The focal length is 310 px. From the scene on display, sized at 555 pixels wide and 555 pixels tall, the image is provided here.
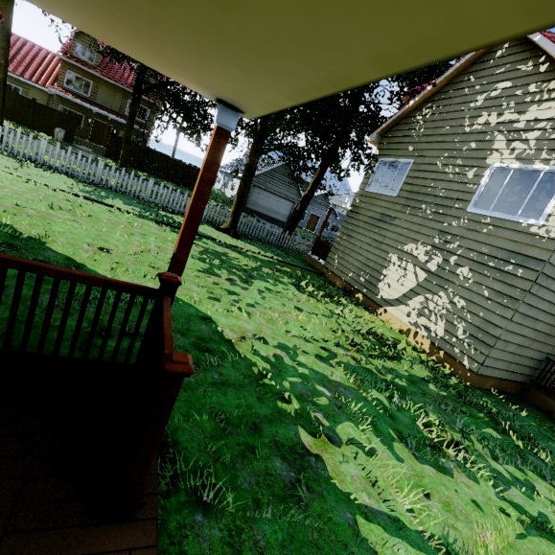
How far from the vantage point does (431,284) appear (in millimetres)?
9110

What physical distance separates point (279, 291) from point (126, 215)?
554 centimetres

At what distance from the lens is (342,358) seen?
5631 millimetres

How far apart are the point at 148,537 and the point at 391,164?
42.9 feet

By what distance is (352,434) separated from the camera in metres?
3.89

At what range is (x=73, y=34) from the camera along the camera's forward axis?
26.5 meters

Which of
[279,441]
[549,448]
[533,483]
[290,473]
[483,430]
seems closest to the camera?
[290,473]

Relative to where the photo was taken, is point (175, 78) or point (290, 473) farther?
point (290, 473)

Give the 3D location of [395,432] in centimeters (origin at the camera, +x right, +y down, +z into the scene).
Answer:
(168, 221, 431)

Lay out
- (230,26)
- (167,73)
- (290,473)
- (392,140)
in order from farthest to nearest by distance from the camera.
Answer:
(392,140)
(290,473)
(167,73)
(230,26)

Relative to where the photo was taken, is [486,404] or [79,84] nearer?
[486,404]

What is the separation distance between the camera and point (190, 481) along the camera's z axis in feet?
8.20

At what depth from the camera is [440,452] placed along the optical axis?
425 cm

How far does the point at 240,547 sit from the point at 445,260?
8.86 meters

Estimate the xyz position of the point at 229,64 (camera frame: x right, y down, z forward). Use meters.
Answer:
(-0.26, -1.15, 1.67)

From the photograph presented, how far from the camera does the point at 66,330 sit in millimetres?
3636

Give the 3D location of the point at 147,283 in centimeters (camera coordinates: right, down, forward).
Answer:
(-242, 11, 576)

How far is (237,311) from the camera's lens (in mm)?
5927

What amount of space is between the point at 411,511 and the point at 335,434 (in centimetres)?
103

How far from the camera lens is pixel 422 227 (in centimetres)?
995

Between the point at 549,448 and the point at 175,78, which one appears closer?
the point at 175,78

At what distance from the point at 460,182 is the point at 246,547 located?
10.2 meters

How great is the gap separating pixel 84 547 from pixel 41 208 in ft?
26.0
